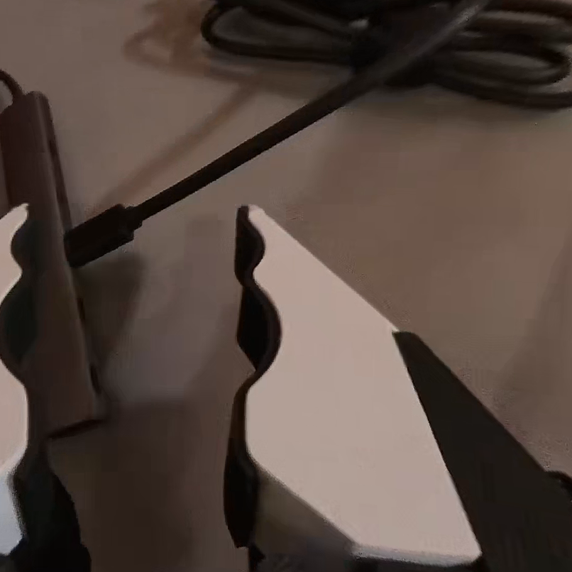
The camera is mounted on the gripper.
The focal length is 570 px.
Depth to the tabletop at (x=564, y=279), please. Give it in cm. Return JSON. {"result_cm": 17.8}
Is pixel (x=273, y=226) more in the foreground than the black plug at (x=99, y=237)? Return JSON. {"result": true}
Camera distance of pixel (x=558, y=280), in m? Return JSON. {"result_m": 0.178}
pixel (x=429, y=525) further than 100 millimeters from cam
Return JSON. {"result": false}
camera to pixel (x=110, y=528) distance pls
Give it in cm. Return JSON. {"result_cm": 15.1}
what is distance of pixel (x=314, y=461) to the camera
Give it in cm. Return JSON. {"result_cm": 7.6}
